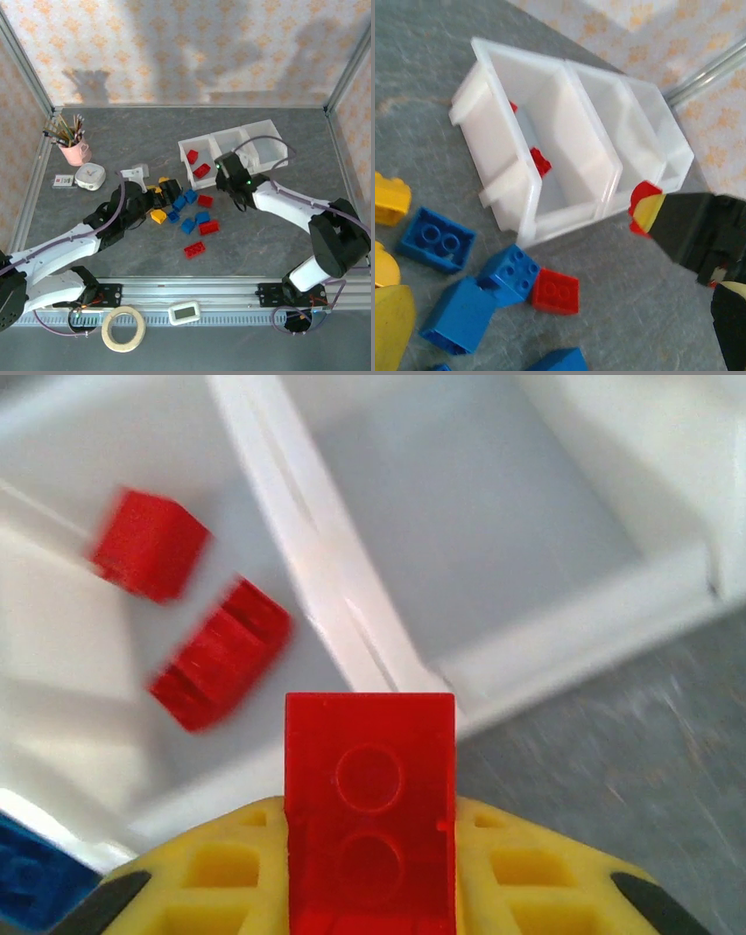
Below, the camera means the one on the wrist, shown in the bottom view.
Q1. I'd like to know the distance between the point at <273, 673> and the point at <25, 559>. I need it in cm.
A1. 10.6 centimeters

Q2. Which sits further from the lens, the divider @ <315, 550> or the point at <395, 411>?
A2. The point at <395, 411>

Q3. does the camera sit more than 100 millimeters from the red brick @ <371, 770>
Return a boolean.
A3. False

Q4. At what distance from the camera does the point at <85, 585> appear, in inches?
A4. 8.1 inches

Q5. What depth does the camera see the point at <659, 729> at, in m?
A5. 0.167 meters

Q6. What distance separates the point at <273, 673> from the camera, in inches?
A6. 8.0 inches

